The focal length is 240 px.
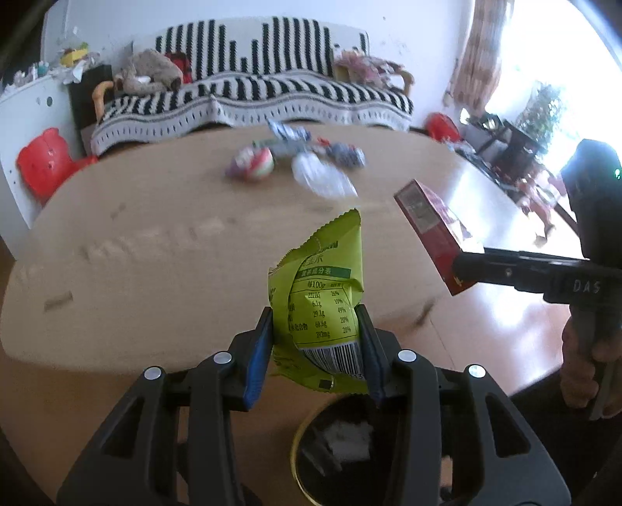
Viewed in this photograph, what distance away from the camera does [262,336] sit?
3.70 inches

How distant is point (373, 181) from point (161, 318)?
0.37 m

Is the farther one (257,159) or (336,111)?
(336,111)

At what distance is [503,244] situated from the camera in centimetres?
33.1

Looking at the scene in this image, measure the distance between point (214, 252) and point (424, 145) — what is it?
0.65 m

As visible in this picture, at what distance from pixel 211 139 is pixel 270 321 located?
19.66 inches

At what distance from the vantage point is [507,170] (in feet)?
4.02

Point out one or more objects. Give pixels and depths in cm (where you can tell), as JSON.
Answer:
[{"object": "striped sofa", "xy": [252, 105], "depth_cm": 85.2}, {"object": "clear plastic bag", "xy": [322, 179]}, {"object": "green snack bag", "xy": [320, 296], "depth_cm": 10.1}, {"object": "pink wrapper", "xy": [250, 167], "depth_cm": 32.8}, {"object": "red carton", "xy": [431, 238], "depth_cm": 15.3}, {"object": "wooden table", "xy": [155, 241], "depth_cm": 25.0}]

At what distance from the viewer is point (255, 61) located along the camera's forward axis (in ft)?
3.49

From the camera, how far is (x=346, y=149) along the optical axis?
40.1cm

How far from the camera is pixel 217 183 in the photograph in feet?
1.12

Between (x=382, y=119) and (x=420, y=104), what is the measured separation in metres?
1.22

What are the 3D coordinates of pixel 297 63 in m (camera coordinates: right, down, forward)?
(-0.090, -1.168, 1.141)

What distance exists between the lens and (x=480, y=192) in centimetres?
45.8

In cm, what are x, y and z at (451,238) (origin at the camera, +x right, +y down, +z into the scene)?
(9.6, -0.9, 14.4)

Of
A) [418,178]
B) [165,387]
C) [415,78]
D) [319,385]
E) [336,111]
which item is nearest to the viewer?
[165,387]

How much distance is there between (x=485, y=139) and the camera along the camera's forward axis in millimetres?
1827
